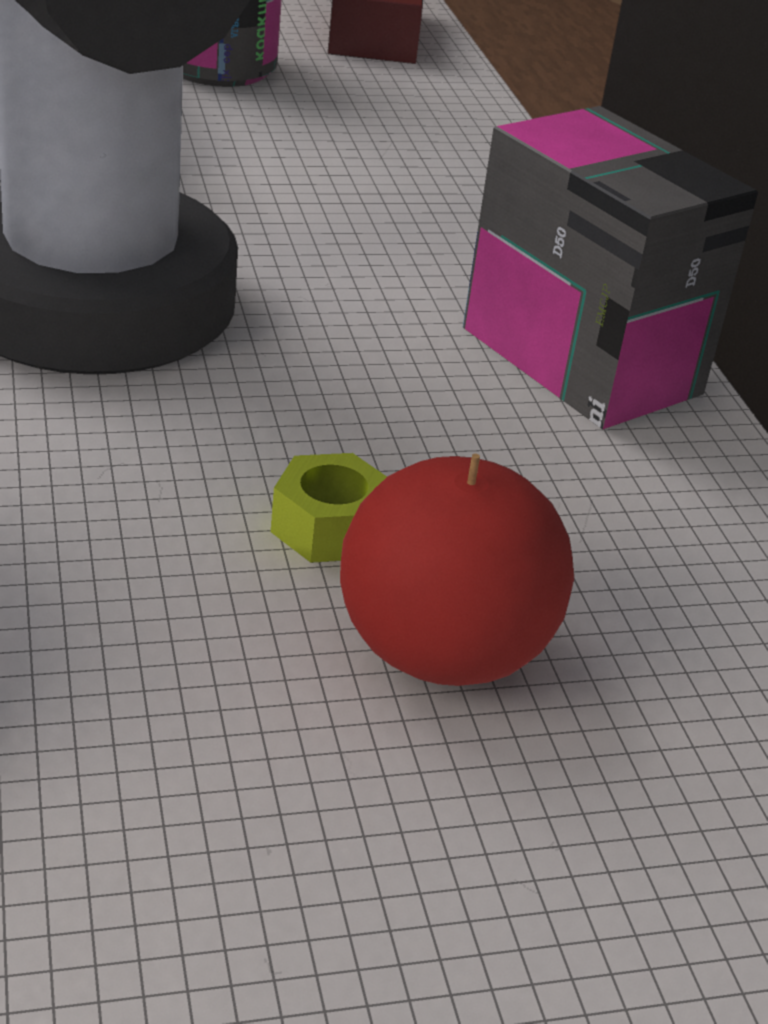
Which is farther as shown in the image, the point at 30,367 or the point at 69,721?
the point at 30,367

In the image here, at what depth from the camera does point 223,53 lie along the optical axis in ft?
2.897

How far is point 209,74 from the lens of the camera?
89.0 centimetres

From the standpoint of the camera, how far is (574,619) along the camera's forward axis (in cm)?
53.6

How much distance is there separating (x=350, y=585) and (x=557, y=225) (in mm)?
218

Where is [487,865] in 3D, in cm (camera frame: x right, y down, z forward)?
(3.0, 10.2, 44.1)

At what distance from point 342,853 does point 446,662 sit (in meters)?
0.068

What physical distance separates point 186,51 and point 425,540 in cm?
23.3

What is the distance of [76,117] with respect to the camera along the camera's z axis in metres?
0.588

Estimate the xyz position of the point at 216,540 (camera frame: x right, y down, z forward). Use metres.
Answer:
(-0.060, 0.010, 0.550)

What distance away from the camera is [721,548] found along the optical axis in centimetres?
57.9

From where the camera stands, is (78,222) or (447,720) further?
(78,222)

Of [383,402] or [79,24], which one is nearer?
[79,24]

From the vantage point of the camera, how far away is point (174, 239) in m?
0.652

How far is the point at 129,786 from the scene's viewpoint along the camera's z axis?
1.480 ft

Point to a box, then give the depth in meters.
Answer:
[605,262], 0.607 meters

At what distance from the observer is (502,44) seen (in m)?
3.363

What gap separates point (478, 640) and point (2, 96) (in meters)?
0.306
